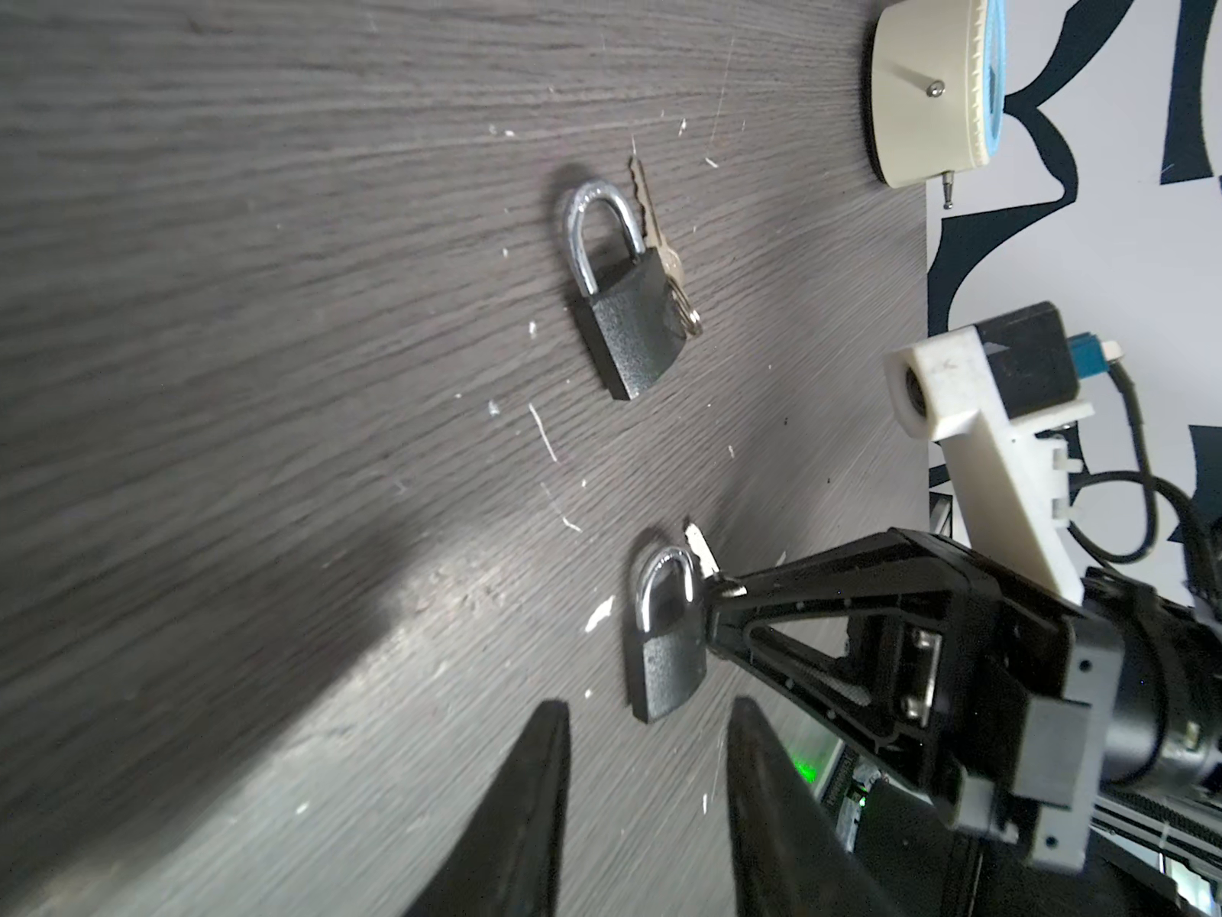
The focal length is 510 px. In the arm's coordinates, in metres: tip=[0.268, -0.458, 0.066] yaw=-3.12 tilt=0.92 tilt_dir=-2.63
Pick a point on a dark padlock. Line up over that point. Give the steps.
Dark padlock: at (632, 326)
Spot straight below the gripper: (484, 648)
Offset right in the image ≈ 0.038 m
Offset up in the image ≈ 0.075 m
Image right, in the arm's axes = (cos(yaw), sin(yaw)) = (cos(-3.12), sin(-3.12)) = (-1.000, -0.022)
Image up, in the arm's axes = (-sin(yaw), cos(yaw)) = (0.022, -1.000)
Move = offset right × image right + offset up × image up = 0.038 × (-1.000, -0.022) + 0.075 × (0.022, -1.000) = (-0.036, -0.076) m
Goal = tip + move = (0.268, -0.458) + (-0.036, -0.076) = (0.232, -0.534) m
Length of the move = √((-0.036)² + (-0.076)²) = 0.084 m
Already lined up (within 0.02 m)? 0.084 ≥ 0.02, so no
